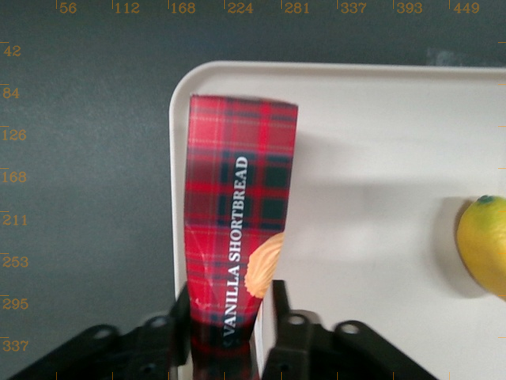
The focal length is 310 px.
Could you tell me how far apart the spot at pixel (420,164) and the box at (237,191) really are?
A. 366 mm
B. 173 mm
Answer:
B
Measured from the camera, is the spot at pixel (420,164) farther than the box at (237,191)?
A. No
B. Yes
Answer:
B
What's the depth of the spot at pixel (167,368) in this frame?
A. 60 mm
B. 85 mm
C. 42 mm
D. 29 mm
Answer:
B
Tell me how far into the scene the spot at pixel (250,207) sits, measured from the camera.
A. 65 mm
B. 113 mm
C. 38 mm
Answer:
B
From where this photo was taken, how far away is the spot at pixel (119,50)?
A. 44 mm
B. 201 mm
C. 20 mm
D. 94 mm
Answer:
B
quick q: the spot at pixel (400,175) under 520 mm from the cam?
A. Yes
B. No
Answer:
A
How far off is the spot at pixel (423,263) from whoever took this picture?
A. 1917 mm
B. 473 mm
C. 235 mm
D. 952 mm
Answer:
C
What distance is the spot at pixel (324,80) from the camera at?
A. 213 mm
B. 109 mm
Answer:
A
